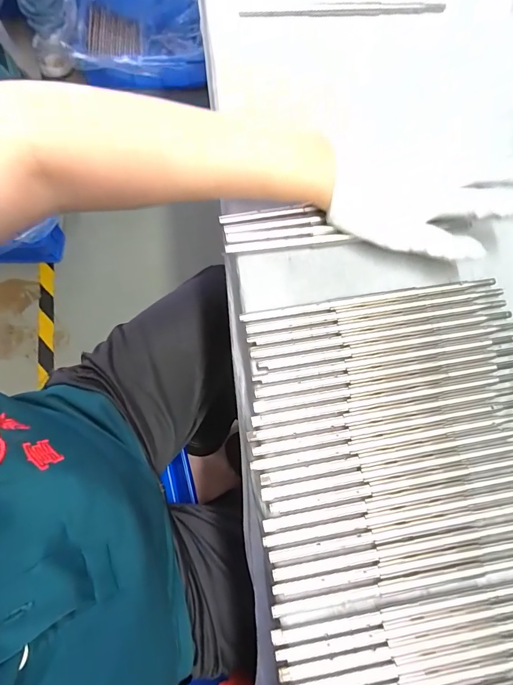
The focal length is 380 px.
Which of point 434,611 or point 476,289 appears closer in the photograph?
point 434,611

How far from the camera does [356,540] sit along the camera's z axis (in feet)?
0.855

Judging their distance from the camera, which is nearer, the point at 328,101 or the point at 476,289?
the point at 476,289

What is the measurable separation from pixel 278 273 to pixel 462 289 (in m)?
0.151

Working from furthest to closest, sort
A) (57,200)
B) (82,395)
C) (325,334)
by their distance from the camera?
(82,395) → (325,334) → (57,200)

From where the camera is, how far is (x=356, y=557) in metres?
0.258

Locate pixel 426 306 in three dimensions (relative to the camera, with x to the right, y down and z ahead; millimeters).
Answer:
(138, -29, 306)

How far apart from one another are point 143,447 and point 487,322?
380 millimetres

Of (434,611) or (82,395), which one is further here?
(82,395)

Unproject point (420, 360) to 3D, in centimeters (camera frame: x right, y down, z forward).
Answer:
(12.7, 1.4, 29.4)

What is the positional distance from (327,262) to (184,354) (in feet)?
0.930

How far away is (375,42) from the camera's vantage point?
0.413m

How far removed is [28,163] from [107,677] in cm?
26.6

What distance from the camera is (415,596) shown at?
0.830 feet

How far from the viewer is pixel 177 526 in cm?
46.1

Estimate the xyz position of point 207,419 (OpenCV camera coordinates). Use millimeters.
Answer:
(-84, 131, 647)

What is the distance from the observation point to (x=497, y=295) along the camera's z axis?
310 mm

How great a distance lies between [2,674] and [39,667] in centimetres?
2.7

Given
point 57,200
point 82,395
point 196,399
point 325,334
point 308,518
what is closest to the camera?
point 57,200

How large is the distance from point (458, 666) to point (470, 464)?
0.125m

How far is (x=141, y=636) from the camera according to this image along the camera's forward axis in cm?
20.1

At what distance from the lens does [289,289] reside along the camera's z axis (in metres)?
0.311

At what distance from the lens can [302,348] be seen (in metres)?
0.296
